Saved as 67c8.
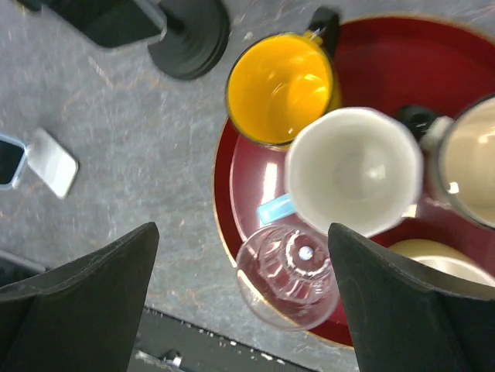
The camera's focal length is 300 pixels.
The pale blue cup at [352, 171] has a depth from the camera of 19.9 centimeters.
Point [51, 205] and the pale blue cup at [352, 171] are 47.7 centimeters apart.
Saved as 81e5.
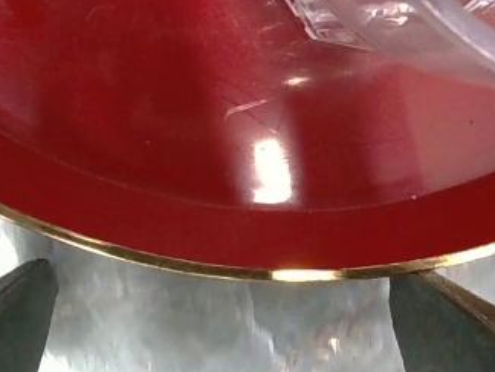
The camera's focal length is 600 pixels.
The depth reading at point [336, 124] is 13.3 centimeters.
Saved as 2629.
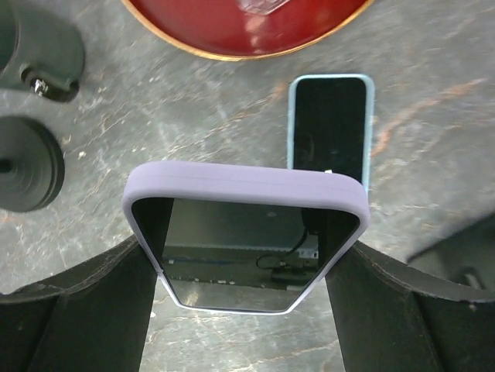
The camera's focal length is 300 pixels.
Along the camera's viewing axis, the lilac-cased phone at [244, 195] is 8.1 centimeters out.
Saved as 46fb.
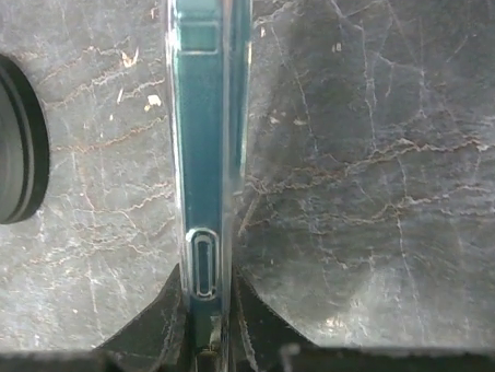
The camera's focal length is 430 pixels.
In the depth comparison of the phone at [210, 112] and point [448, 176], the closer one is the phone at [210, 112].
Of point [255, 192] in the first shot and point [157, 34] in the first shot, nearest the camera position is point [157, 34] in the first shot.
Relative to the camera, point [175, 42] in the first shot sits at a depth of 35.4 centimeters.
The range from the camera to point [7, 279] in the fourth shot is 31.1 centimeters.
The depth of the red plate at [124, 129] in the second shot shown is 12.7 centimeters.
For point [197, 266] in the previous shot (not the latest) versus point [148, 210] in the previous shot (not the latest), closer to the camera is point [148, 210] in the previous shot (not the latest).
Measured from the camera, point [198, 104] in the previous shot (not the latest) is 31.4 centimeters away.
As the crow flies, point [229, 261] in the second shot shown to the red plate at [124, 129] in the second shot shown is 3.8 centimeters.
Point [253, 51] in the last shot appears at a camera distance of 16.8 centimeters.
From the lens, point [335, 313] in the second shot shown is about 16.3 centimeters away.
